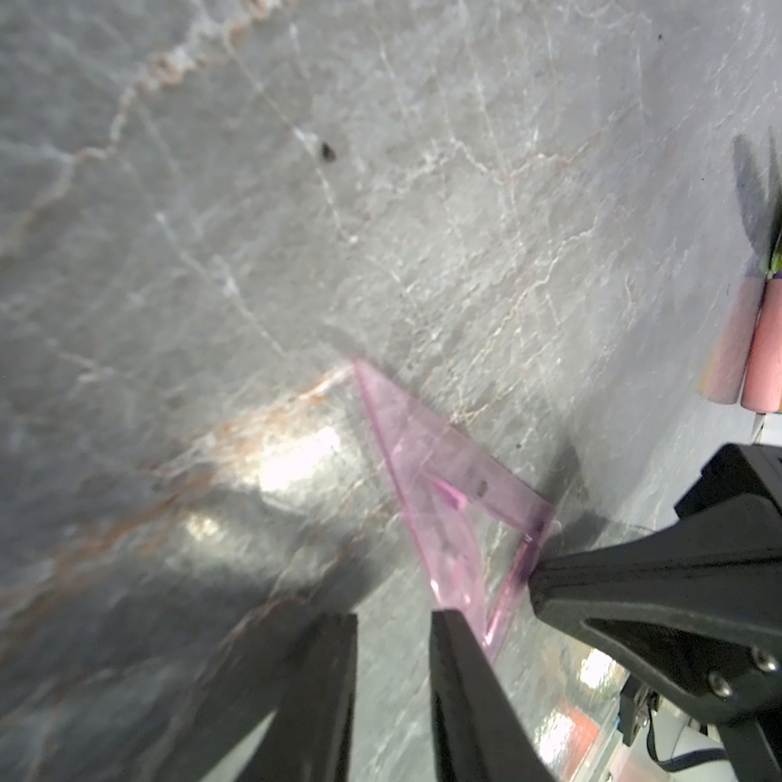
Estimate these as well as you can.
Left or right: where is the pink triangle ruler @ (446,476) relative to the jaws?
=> Right.
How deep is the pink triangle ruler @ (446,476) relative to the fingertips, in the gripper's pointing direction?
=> About 1.1 in, forward only.
